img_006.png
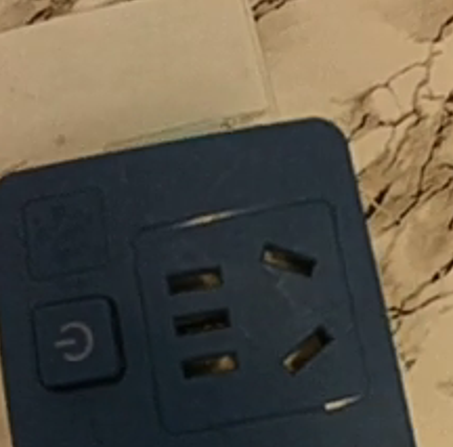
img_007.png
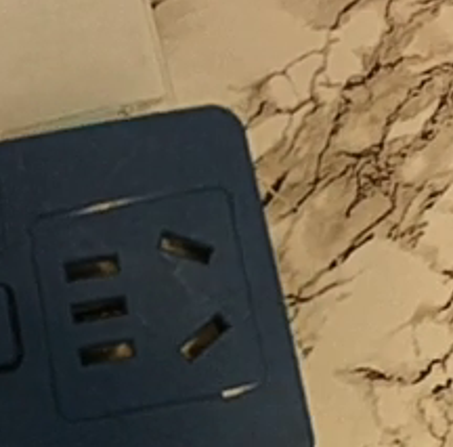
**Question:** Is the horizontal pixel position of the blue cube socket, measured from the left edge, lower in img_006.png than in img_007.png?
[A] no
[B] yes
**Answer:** [A]

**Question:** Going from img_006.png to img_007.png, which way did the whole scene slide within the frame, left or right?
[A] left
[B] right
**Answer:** [A]

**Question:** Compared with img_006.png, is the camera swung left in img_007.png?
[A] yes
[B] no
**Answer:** [B]

